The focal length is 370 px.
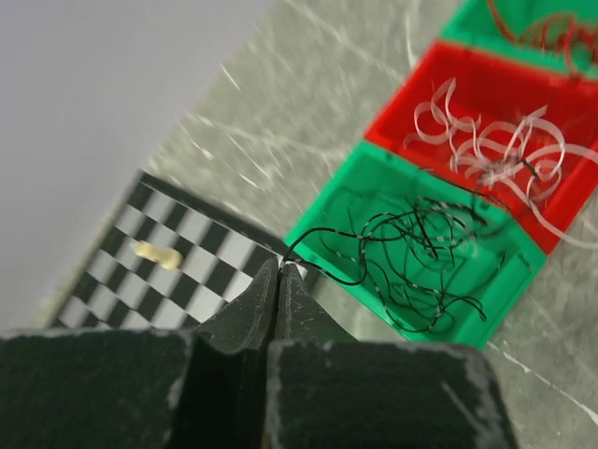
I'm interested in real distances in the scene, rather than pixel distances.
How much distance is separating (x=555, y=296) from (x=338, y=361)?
353mm

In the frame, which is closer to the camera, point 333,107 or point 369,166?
point 369,166

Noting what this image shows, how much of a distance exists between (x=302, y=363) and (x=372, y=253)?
0.35 meters

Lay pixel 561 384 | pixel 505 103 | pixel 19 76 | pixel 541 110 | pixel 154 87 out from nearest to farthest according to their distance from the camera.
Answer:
1. pixel 561 384
2. pixel 541 110
3. pixel 505 103
4. pixel 19 76
5. pixel 154 87

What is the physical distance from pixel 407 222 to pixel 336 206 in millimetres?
78

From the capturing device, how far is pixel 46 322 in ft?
1.73

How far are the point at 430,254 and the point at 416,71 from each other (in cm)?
17.4

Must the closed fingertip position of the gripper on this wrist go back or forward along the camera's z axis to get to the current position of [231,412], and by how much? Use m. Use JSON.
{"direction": "back", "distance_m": 0.093}

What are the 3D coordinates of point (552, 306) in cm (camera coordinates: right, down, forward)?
(21.6, 6.7, 30.7)

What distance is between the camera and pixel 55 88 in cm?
42.4

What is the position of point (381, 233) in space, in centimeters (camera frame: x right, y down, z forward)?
(8.7, 0.7, 37.8)

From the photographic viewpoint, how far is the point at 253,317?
0.291ft

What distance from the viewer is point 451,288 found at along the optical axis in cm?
33.8

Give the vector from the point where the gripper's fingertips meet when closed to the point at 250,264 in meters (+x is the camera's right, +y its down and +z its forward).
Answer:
(-0.046, 0.024, 0.257)

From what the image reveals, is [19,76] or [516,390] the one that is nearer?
[516,390]

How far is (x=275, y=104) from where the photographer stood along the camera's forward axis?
19.55 inches

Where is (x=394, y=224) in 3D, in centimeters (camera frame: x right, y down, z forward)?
(9.9, -0.3, 37.5)

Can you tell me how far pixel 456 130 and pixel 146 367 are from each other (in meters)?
0.40

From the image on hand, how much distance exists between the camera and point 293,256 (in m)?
0.39

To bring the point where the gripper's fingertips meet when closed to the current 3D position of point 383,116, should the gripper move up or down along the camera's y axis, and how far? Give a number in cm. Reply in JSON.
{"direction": "up", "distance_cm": 11.9}

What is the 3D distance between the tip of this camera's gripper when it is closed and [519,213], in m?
0.21

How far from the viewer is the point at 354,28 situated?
48.8cm

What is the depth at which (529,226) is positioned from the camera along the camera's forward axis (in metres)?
0.28

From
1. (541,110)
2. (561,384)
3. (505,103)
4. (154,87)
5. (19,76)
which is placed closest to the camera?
(561,384)

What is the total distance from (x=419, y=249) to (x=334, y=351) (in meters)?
0.35

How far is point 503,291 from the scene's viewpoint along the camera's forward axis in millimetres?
288
